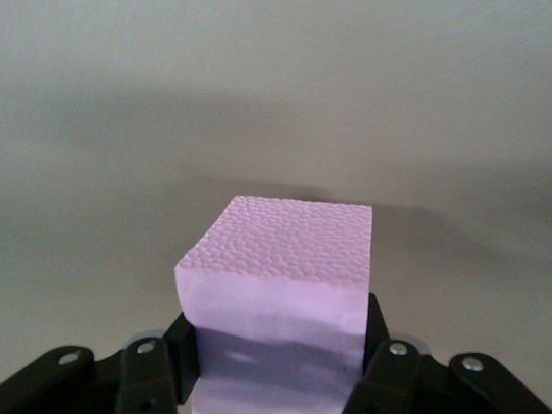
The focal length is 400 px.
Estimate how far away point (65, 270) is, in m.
0.25
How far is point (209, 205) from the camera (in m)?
0.22
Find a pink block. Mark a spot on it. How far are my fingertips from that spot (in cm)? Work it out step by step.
Where the fingertips would meet: at (285, 323), depth: about 16.4 cm
Pink block: at (271, 283), depth: about 11.4 cm
Forward = object depth - fingertip depth = 11.4 - 16.4 = -5.0 cm
Right of the fingertips: about -0.1 cm
Down from the fingertips: about -3.0 cm
Total distance = sqrt(forward^2 + right^2 + down^2) = sqrt((-5.0)^2 + (-0.1)^2 + (-3.0)^2) = 5.8 cm
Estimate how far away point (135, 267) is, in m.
0.24
